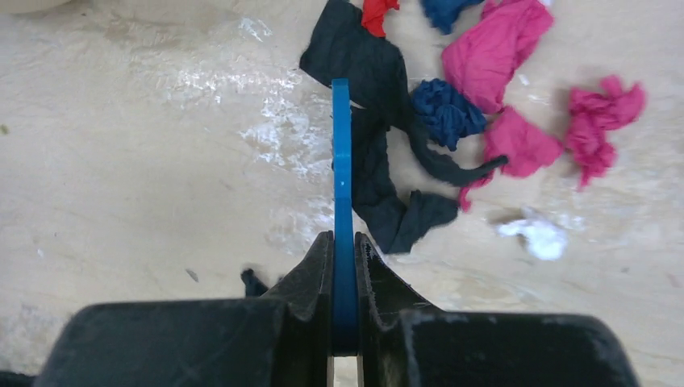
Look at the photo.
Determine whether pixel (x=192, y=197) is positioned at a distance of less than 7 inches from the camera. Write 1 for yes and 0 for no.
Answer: 0
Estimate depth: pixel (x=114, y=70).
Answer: 10.5 inches
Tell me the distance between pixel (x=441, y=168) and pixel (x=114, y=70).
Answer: 10.2 inches
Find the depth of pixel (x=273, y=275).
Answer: 11.8 inches
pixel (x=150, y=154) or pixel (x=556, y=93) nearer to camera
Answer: Pixel (x=556, y=93)
